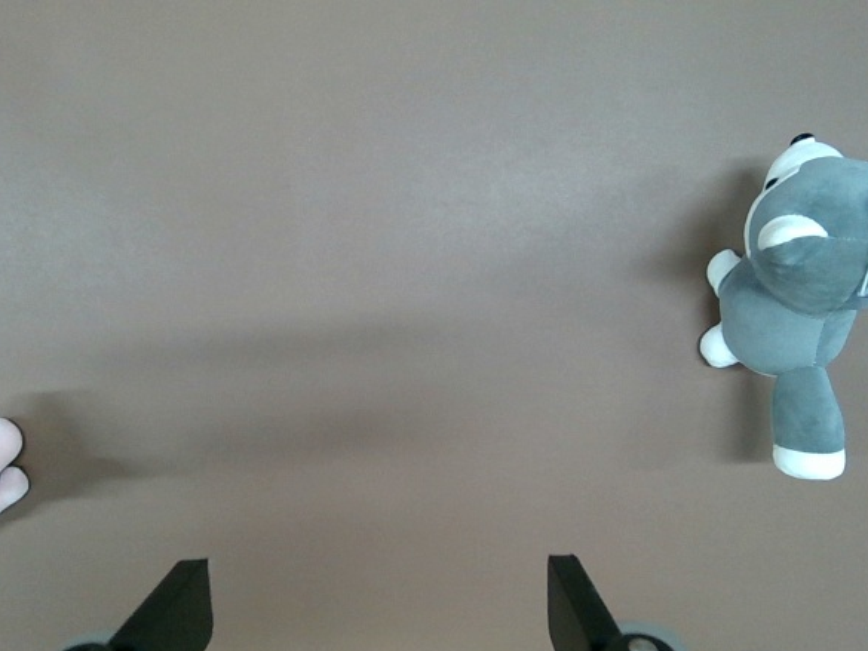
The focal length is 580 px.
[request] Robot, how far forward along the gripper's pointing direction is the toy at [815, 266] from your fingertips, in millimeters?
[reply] Still 245mm.
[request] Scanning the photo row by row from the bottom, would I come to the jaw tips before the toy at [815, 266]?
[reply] Yes.
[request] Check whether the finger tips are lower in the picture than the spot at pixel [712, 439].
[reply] Yes.
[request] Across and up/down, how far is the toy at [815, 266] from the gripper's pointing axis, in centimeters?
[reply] It's 29.2cm to the right and 9.6cm up in the gripper's frame.
